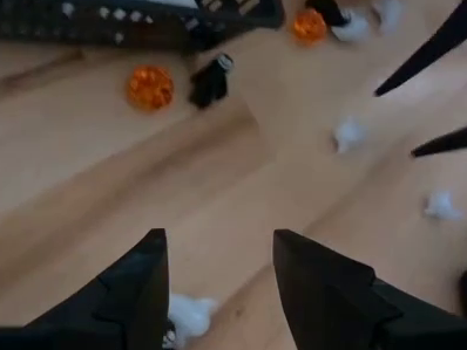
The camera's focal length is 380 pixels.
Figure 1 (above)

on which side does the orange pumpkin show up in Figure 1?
left
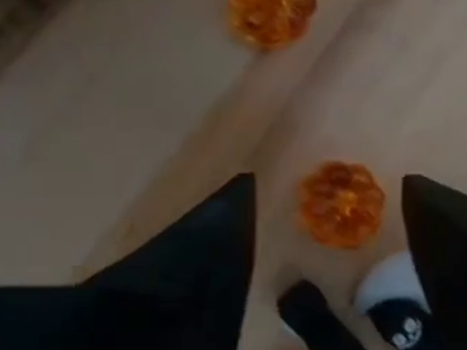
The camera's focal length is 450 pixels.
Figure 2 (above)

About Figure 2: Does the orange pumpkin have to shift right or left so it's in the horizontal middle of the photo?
left
